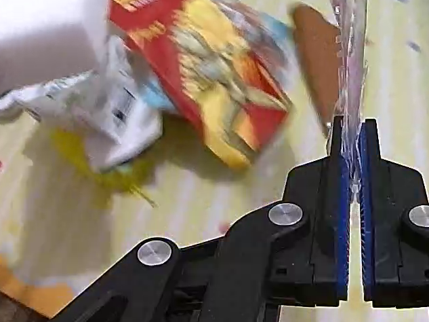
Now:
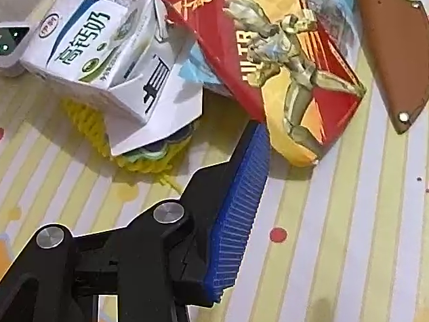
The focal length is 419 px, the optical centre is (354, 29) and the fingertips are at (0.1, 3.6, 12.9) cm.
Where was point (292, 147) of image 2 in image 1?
[229, 152]
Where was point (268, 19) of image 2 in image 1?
[207, 46]
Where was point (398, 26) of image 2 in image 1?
[329, 51]
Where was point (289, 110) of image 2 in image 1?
[225, 122]
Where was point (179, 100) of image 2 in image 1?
[144, 124]
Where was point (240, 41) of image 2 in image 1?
[183, 63]
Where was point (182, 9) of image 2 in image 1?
[138, 39]
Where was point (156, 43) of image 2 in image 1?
[122, 76]
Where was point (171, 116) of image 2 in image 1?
[138, 138]
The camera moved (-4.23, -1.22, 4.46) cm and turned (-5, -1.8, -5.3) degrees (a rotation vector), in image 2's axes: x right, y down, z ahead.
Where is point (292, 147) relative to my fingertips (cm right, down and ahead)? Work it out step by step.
Same point in image 1: (229, 152)
Lens distortion: too large to triangulate
Depth by eye ≈ 22.1 cm
Right of the camera ≈ -3.4 cm
Down from the camera ≈ 6.4 cm
Offset = (right, down, depth) − fingertips = (-3.4, 6.4, 22.1) − (0.1, 3.6, 12.9) = (-3.5, 2.8, 9.2) cm
Would the fingertips close on that exact spot? no
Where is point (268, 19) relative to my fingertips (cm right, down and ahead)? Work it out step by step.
Same point in image 1: (207, 46)
Lens distortion: too large to triangulate
Depth by eye ≈ 24.5 cm
Right of the camera = (x − centre x) × depth ÷ focal length = (268 − 354) × 24.5 ÷ 419 = -5.0 cm
Down from the camera = (y − centre y) × depth ÷ focal length = (19 − 29) × 24.5 ÷ 419 = -0.6 cm
Offset = (right, down, depth) − fingertips = (-5.0, -0.6, 24.5) − (0.1, 3.6, 12.9) = (-5.1, -4.2, 11.6) cm
Would the fingertips close on that exact spot? no
